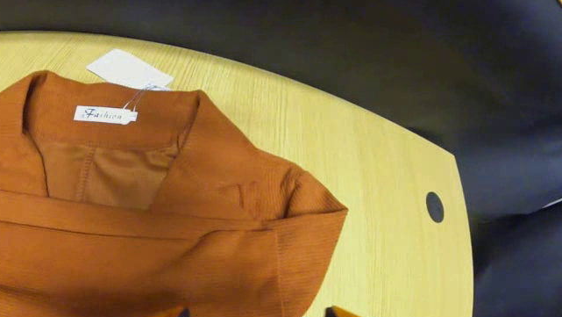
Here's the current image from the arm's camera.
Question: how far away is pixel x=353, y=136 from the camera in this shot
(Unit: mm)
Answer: 335 millimeters

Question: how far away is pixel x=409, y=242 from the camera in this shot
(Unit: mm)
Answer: 319 millimeters

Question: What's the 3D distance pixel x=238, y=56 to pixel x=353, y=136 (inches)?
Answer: 6.7 inches

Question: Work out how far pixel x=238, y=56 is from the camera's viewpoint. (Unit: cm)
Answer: 28.8 centimeters

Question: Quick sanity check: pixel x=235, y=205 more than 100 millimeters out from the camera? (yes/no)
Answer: yes

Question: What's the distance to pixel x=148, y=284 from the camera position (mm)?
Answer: 165 millimeters

